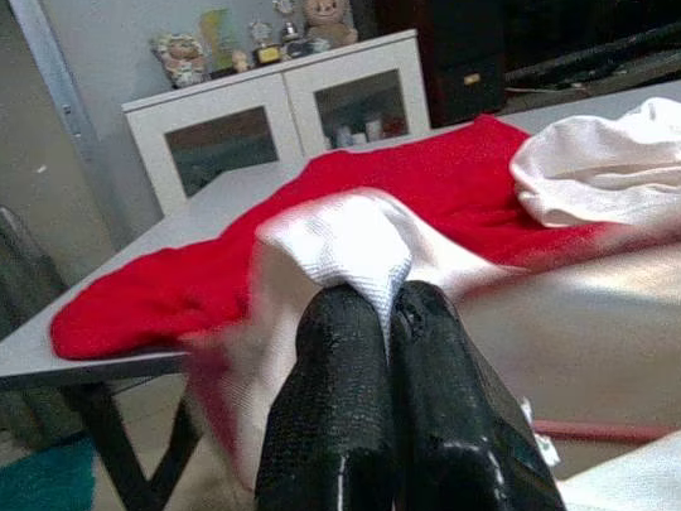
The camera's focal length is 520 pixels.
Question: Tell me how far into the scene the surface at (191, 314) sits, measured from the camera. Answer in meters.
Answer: About 0.410 m.

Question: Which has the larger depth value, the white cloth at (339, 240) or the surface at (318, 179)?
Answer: The surface at (318, 179).

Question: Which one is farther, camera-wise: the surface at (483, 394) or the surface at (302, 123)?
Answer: The surface at (302, 123).

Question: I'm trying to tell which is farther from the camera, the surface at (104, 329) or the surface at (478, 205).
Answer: The surface at (478, 205).

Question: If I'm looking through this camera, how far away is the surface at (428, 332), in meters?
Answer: About 0.073 m.

